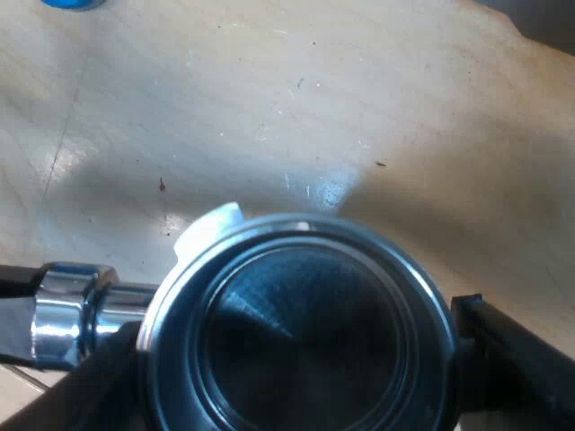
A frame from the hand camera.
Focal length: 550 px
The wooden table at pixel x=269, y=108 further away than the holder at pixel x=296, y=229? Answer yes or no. yes
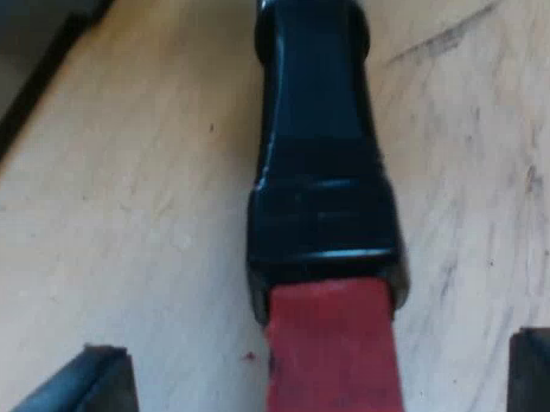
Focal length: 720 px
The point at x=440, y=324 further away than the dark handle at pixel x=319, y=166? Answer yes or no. yes
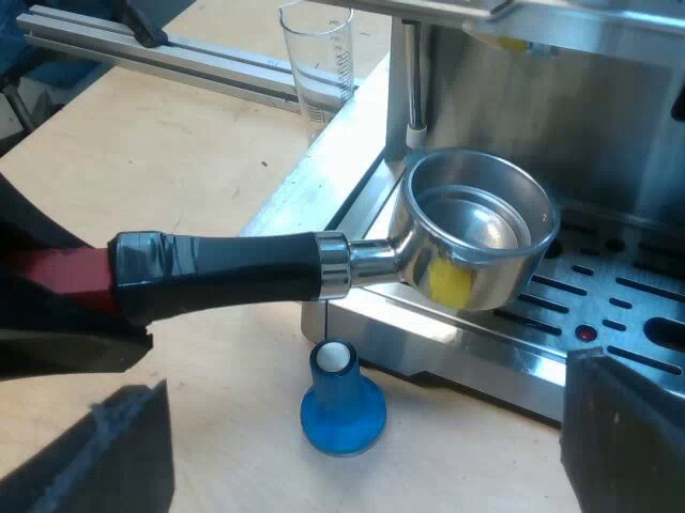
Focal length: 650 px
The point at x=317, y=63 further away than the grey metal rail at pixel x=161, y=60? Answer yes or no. no
